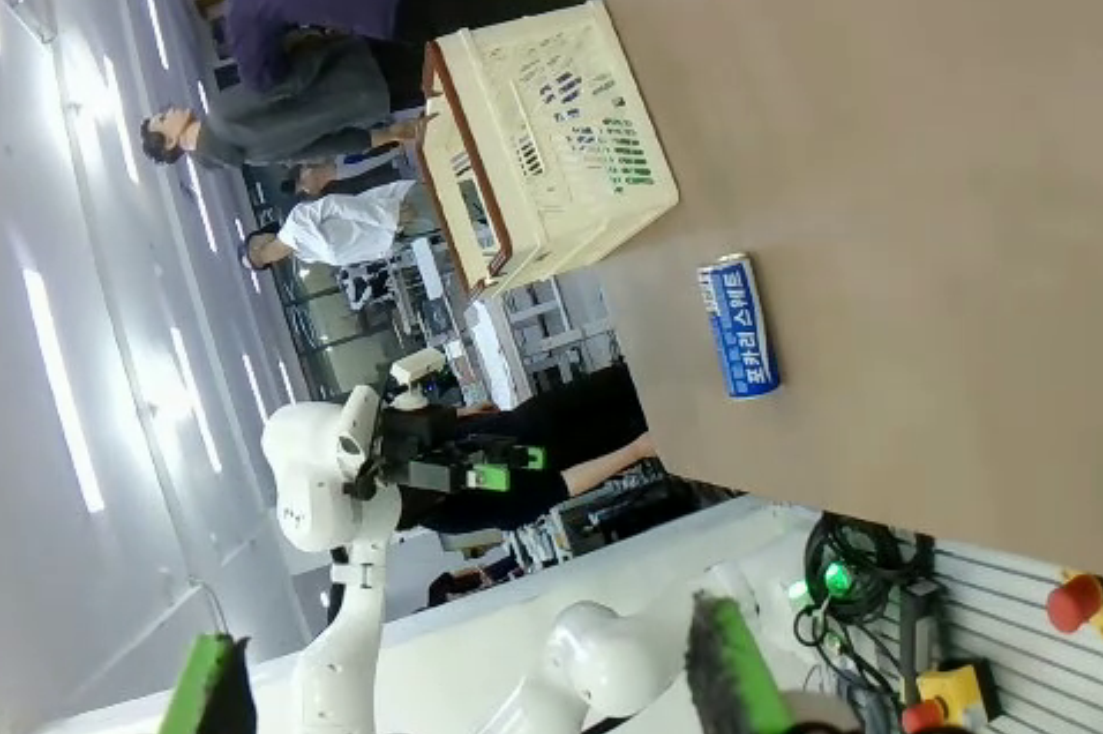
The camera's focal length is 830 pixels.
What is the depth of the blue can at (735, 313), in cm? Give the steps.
Physical size ≈ 13.5 cm
Opposite edges: (722, 260), (756, 396)
Size in pixels = sqrt((756 - 722)^2 + (396 - 260)^2) = 140 px
Distance from the camera = focal length * physical size / size in pixels = 830 * 13.5 / 140 = 80.0 cm
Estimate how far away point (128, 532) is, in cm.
337.2
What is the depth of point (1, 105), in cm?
303.6
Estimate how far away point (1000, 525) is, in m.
0.50
